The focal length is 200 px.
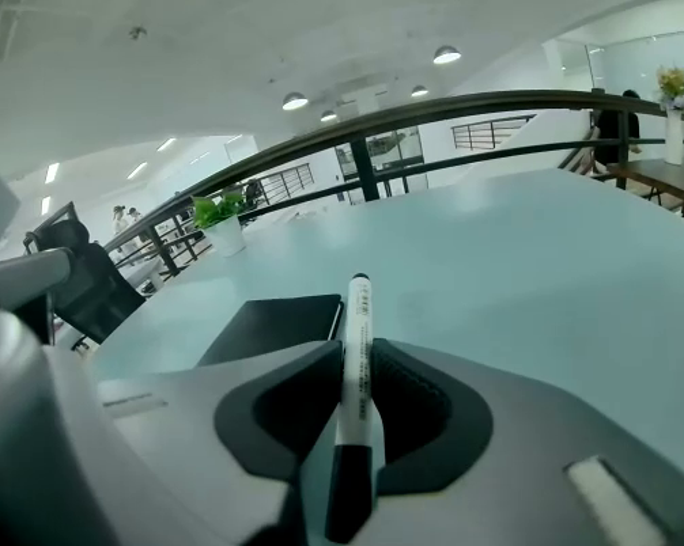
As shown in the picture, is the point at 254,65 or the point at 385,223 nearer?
the point at 385,223

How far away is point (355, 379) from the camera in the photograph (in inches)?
4.12

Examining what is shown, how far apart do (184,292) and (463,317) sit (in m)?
0.547

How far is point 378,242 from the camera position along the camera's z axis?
0.351 meters

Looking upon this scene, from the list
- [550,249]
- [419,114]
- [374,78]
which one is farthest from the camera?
[374,78]

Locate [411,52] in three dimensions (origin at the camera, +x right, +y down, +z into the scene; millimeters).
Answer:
(1586, -5240, 3071)

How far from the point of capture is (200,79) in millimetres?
2129

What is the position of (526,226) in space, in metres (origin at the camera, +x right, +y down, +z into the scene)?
(0.283, -0.063, 0.240)

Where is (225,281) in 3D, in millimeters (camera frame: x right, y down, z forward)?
(-247, 24, 413)

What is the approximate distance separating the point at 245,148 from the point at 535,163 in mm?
5800

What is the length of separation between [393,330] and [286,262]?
27.2cm

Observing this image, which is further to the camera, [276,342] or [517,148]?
[517,148]

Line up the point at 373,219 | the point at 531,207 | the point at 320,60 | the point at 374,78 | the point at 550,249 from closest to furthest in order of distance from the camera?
the point at 550,249 < the point at 531,207 < the point at 373,219 < the point at 320,60 < the point at 374,78

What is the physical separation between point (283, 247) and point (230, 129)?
174.37 inches

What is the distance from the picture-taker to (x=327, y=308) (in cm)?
22.3

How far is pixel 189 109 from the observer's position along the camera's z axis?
2266mm

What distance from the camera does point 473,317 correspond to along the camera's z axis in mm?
168

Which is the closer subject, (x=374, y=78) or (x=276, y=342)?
(x=276, y=342)

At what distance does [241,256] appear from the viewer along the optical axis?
1.718 feet

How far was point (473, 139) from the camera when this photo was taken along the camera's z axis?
13.407 feet

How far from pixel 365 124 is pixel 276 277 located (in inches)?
23.88

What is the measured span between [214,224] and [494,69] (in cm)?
546.2

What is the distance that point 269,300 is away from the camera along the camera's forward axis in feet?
0.882
